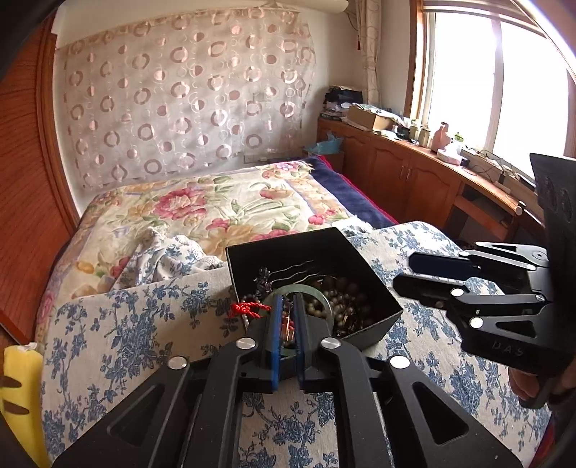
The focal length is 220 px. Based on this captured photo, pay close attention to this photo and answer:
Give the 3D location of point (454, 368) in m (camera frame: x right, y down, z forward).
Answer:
(0.183, 0.135, 0.162)

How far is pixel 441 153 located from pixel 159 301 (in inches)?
58.07

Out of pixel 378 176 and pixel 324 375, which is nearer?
pixel 324 375

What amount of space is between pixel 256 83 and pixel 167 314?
194.7 cm

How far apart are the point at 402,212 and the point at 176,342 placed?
1534mm

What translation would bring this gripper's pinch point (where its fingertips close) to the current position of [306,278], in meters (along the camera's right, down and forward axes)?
(0.022, 0.003, 0.115)

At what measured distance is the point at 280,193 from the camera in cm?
104.2

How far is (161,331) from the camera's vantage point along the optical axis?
7.65 inches

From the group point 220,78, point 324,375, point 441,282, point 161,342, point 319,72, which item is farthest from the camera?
point 319,72

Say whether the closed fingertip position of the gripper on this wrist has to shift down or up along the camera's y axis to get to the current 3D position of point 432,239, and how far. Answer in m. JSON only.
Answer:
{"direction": "up", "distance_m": 0.045}

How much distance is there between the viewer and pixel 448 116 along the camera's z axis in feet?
3.924

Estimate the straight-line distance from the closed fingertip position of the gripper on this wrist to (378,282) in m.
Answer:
0.104

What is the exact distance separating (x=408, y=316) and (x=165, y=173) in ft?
6.634

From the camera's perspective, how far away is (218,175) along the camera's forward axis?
118.6 cm

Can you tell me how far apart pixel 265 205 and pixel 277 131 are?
4.084ft

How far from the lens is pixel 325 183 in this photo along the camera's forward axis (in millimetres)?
1160

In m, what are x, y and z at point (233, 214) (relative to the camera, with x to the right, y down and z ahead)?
(-0.225, -0.125, 0.889)

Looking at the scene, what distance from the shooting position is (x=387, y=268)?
28.3 centimetres

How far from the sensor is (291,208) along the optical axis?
931 mm

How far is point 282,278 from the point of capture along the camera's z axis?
244mm

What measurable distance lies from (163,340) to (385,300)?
0.723 feet

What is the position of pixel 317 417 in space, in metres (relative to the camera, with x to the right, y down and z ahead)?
(0.025, 0.143, 0.142)

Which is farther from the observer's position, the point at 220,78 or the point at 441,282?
the point at 220,78

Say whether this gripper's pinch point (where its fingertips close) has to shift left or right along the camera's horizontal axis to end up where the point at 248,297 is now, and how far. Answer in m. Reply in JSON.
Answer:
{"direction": "left", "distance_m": 0.042}

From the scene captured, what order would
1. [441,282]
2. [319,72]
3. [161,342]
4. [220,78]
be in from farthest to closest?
[319,72] → [220,78] → [161,342] → [441,282]

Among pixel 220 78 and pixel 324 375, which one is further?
pixel 220 78

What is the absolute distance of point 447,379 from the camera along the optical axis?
154mm
